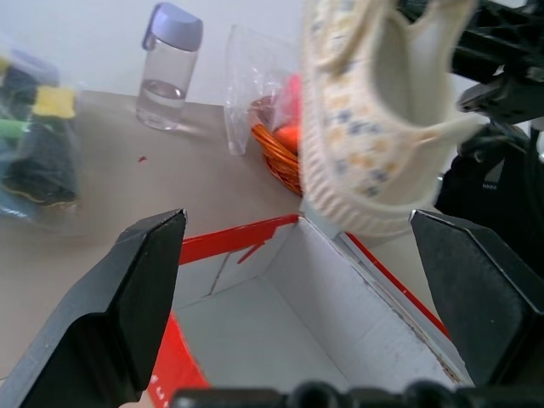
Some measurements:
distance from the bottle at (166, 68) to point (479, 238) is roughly 42.8 cm
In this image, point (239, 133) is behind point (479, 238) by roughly 41.3 cm.
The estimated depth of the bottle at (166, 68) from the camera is 41.9 cm.
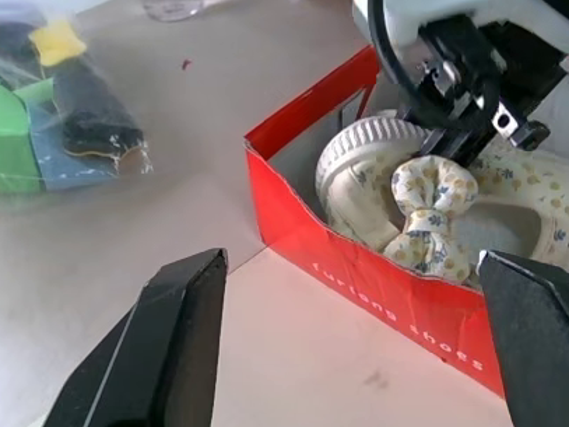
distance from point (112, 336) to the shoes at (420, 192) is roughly 21.5 cm
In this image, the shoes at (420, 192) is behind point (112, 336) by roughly 19.4 cm.
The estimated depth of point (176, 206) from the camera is 36.9 cm.
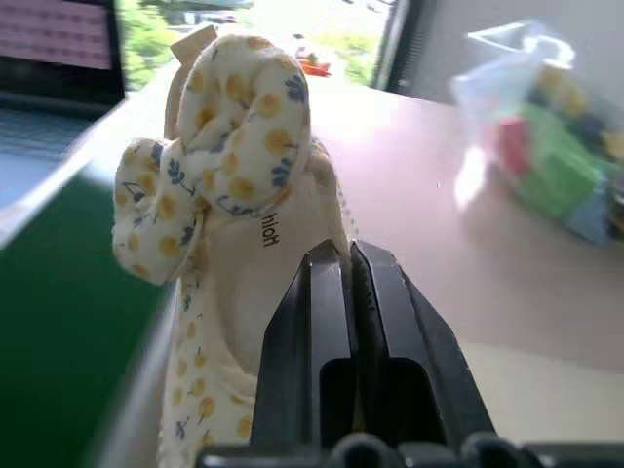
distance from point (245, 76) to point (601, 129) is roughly 38.4 cm
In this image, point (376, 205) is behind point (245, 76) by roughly 24.8 cm.
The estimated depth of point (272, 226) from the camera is 11.4 cm.
